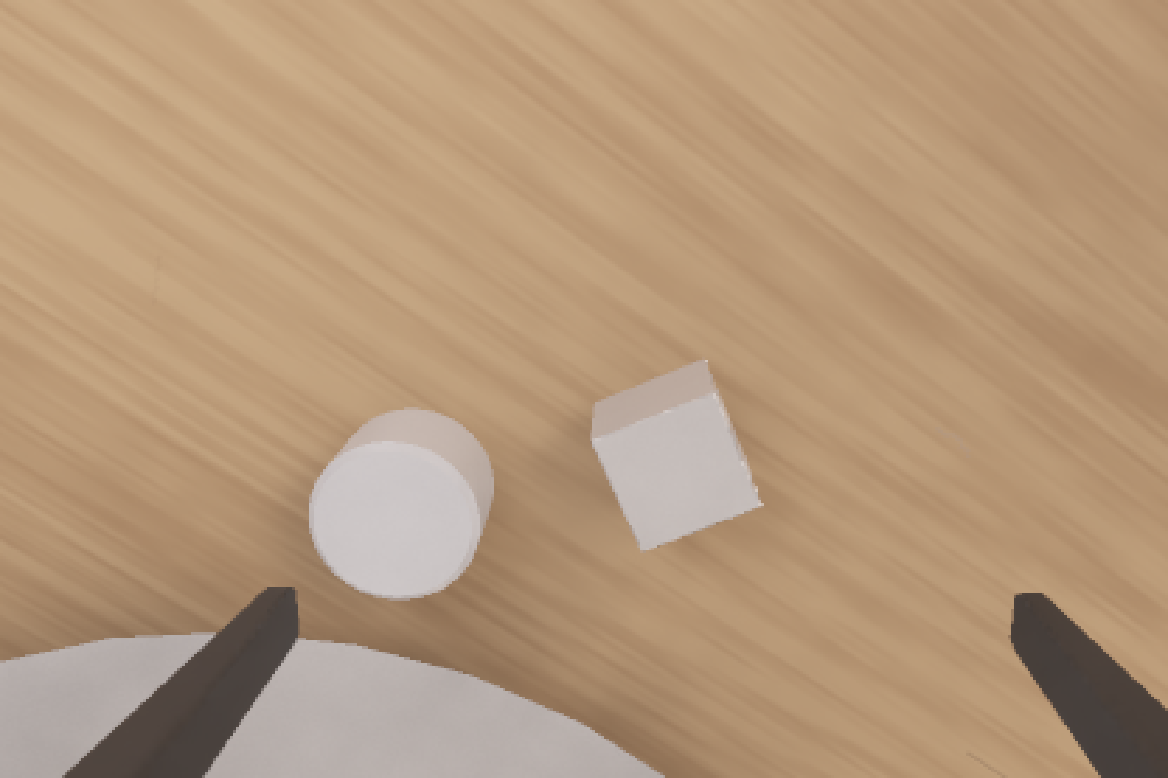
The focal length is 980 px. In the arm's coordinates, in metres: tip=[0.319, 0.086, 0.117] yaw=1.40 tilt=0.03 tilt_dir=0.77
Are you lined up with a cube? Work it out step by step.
Cube: pixel (672, 456)
Where the gripper would land: (646, 507)
Gap right in the picture ~ 0.005 m
Gap up in the picture ~ 0.009 m
Picture right, in the arm's axes = (cos(yaw), sin(yaw)) = (cos(1.40), sin(1.40)) = (0.170, 0.985)
Picture up, in the arm's axes = (-sin(yaw), cos(yaw)) = (-0.985, 0.170)
Move = gap right * picture right + gap up * picture up = 0.005 * (0.170, 0.985) + 0.009 * (-0.985, 0.170) = (-0.008, 0.006) m
New position = tip + move = (0.319, 0.086) + (-0.008, 0.006) = (0.311, 0.092) m
Distance to move = sqrt((-0.008)**2 + 0.006**2) = 0.010 m
Lined up (within 0.02 m)? 0.010 < 0.02, so yes
